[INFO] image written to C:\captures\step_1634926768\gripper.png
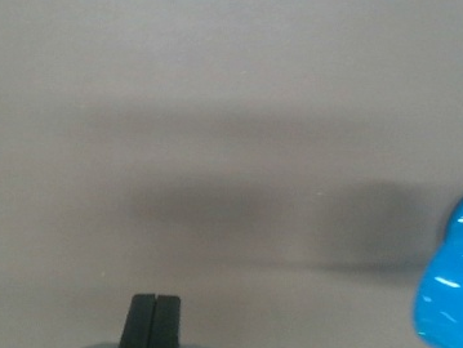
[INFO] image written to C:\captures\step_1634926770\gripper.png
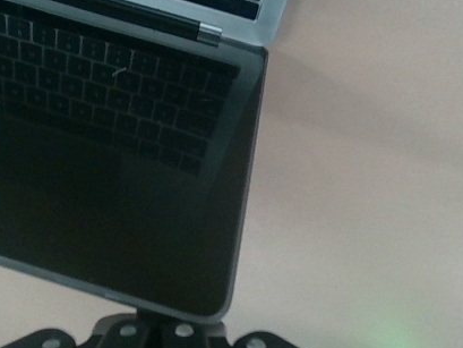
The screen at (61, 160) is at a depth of 16.5 centimeters.
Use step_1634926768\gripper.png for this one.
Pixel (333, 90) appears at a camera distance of 51.7 centimeters.
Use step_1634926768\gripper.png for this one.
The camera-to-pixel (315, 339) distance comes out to 59.5 centimeters.
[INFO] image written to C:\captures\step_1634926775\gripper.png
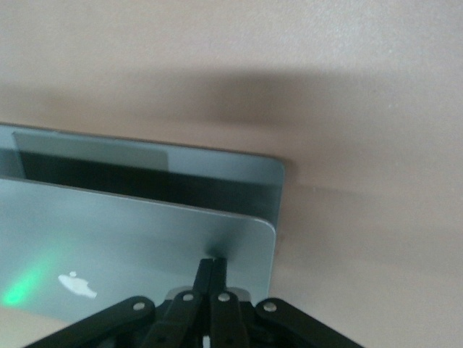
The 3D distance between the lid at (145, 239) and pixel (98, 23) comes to 14.4 centimeters.
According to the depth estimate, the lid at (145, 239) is 16.7 centimeters from the camera.
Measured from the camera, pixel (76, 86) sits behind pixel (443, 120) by 4.1 centimeters.
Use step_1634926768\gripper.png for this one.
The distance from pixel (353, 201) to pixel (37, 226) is 34.7 centimeters.
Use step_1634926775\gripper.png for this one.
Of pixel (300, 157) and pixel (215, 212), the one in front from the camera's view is pixel (215, 212).
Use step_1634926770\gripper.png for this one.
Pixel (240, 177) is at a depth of 18.2 centimeters.
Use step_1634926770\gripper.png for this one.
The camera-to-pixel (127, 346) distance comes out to 11.2 centimeters.
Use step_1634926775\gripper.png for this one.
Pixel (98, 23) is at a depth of 18.3 centimeters.
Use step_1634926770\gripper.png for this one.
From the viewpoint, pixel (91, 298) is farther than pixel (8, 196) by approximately 35.7 centimeters.
